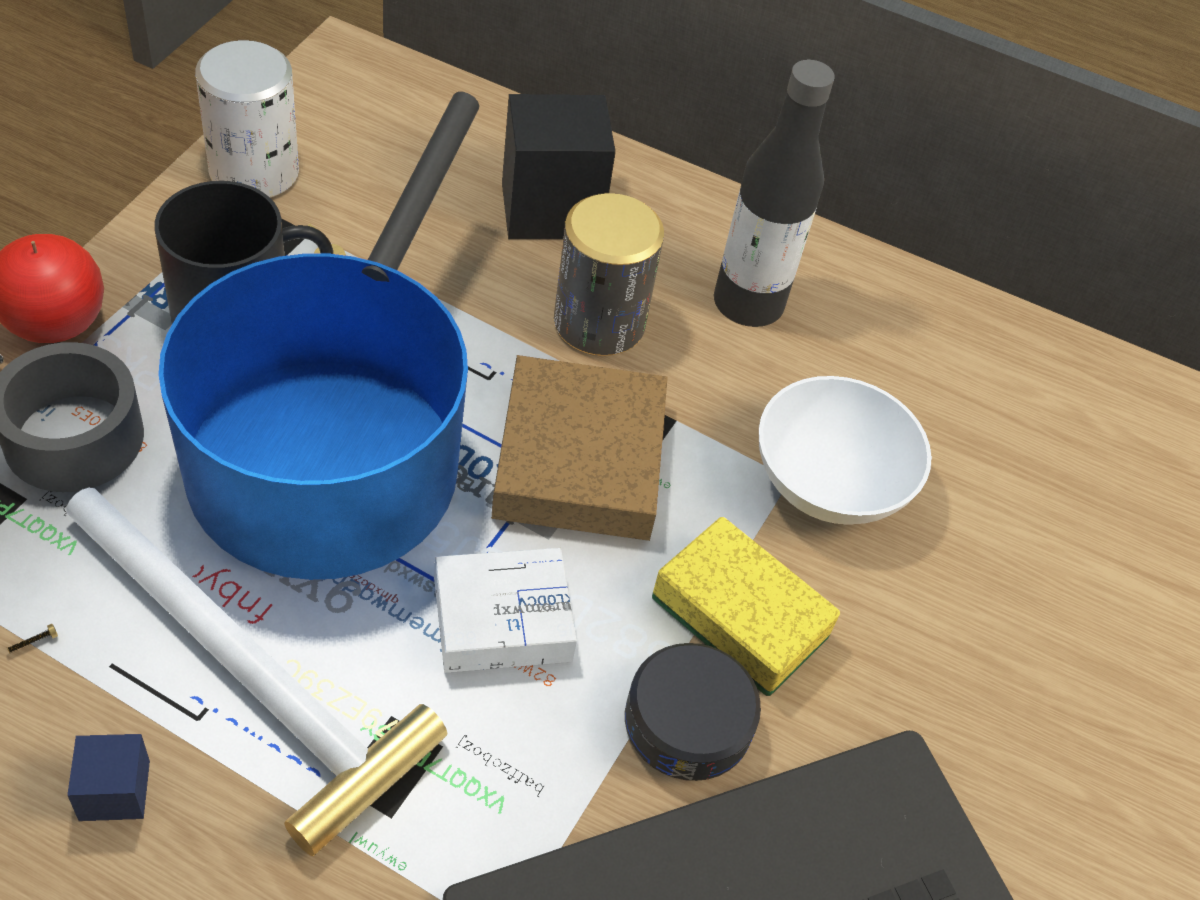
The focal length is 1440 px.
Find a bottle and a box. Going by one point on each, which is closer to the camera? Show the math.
Bottle: pixel (776, 205), depth ≈ 106.6 cm
Box: pixel (503, 610), depth ≈ 94.9 cm
Depths: 94.9 < 106.6
Closer: box
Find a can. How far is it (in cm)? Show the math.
Location: (248, 115)
Edges: (202, 122), (294, 116)
Size in pixels = √((294 − 202)² + (122 − 116)²) = 92 px
Real size ≈ 7.1 cm
Distance = focal length × real size ÷ size in pixels = 1440 × 7.1 ÷ 92 = 111.1 cm
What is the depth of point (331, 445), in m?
1.046
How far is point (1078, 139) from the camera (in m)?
1.225
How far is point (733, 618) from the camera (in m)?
0.959
